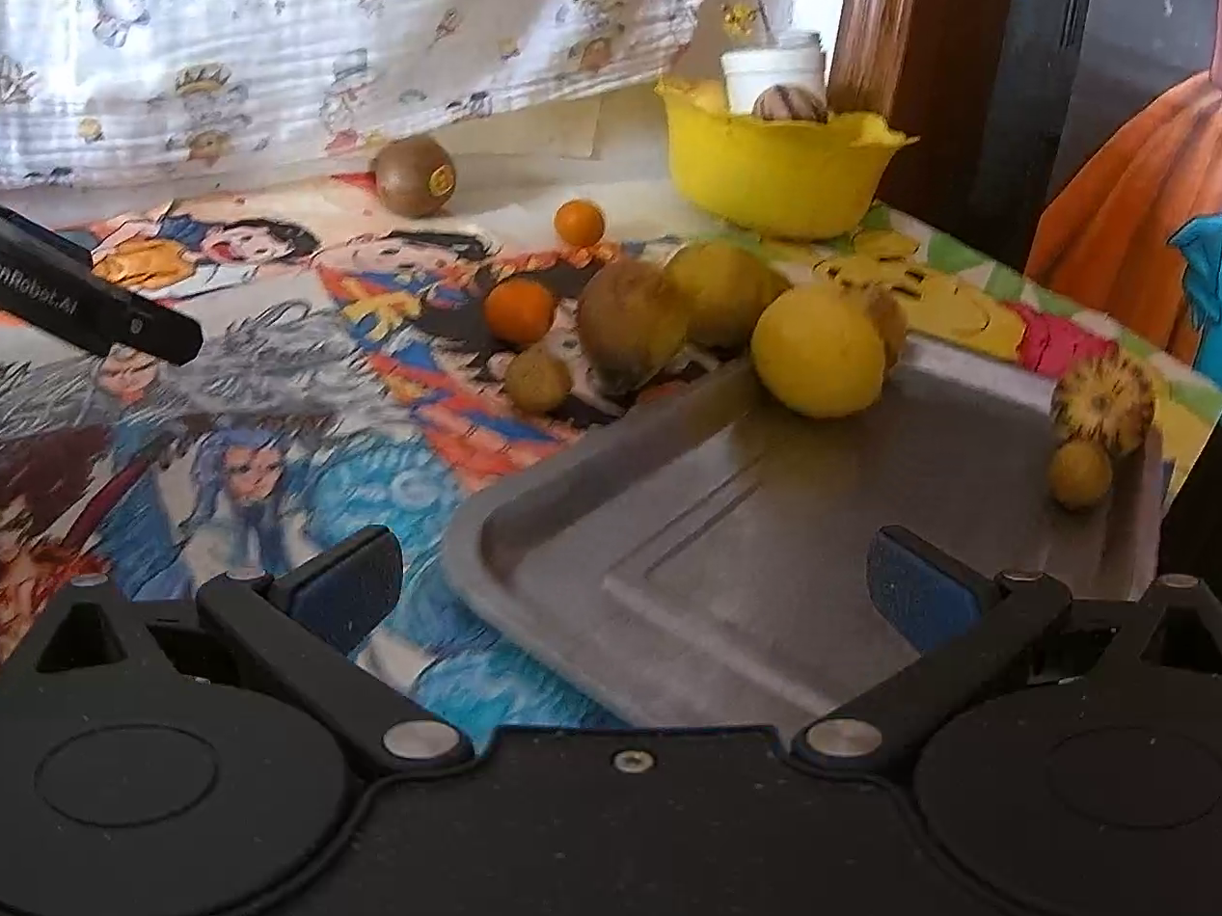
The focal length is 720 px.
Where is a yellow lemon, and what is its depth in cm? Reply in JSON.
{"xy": [817, 350], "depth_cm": 29.6}
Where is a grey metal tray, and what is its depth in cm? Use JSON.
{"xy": [723, 562], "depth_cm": 22.7}
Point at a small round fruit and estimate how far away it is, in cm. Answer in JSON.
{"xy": [537, 379], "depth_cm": 28.7}
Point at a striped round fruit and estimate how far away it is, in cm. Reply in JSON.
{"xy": [1101, 406], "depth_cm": 27.3}
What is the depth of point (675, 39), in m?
0.58
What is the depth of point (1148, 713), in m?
0.05
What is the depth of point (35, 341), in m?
0.26
